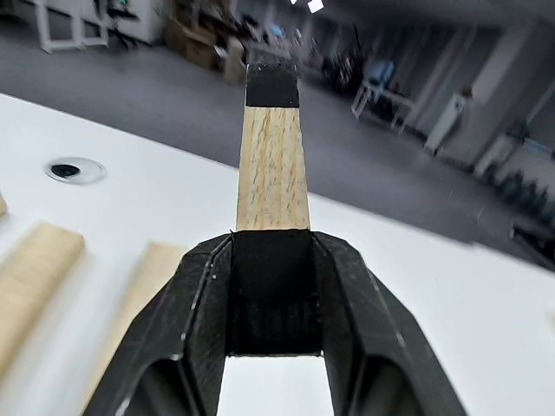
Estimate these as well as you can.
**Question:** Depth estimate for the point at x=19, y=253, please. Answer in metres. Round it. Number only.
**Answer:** 0.17

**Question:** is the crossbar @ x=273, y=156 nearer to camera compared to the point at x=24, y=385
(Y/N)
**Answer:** Y

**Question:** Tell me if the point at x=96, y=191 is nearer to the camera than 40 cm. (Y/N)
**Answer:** Y

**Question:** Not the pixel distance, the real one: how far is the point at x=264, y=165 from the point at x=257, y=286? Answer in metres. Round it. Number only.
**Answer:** 0.05

